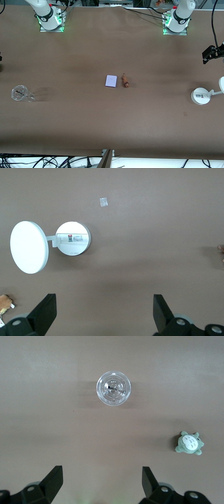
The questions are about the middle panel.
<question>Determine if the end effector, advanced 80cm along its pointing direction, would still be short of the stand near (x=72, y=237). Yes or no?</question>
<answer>no</answer>
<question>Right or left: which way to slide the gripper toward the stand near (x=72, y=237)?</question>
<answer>left</answer>
